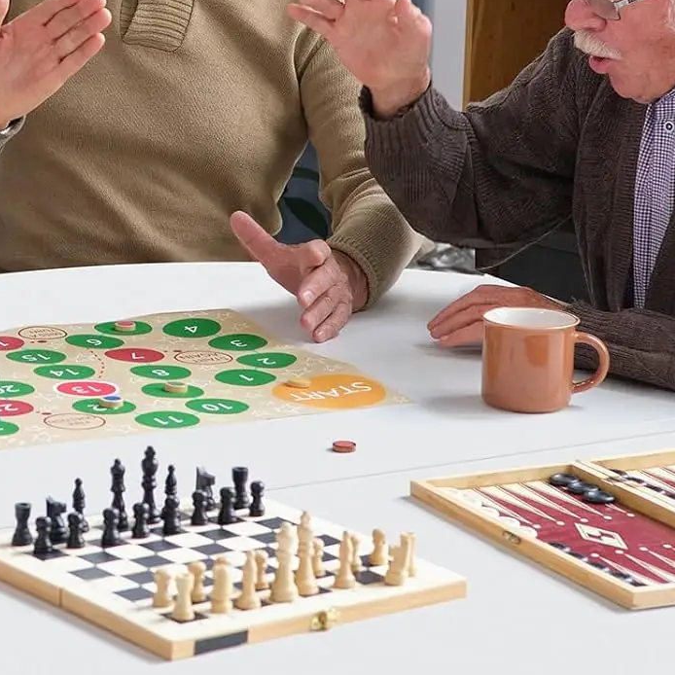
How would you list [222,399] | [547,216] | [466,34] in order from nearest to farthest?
[222,399]
[547,216]
[466,34]

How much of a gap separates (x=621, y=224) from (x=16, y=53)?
0.69m

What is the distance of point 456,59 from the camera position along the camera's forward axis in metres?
4.22

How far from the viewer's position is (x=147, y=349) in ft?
6.10

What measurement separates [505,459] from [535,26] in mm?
2187

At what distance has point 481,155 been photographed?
2174mm

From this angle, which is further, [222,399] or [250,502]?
[222,399]

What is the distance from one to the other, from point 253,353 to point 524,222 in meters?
0.47

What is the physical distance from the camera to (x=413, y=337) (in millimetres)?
1951

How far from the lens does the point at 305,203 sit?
161 inches

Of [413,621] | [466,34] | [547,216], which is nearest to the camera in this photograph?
[413,621]

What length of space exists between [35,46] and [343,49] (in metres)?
0.34

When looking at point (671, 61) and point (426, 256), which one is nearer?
point (671, 61)

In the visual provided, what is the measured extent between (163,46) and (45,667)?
1.39 m

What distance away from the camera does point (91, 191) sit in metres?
2.45

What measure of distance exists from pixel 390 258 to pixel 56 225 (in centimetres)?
58

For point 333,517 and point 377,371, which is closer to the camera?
point 333,517

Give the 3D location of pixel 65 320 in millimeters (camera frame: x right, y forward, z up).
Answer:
(-276, 1954, 17)

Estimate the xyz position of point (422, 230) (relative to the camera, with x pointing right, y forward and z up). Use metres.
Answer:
(0.10, 2.17, 0.12)

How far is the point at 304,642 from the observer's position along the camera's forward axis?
4.07ft

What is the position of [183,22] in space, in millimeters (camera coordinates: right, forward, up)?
(-197, 2445, 402)

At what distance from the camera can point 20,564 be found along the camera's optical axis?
51.3 inches

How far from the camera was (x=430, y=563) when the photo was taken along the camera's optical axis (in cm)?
135
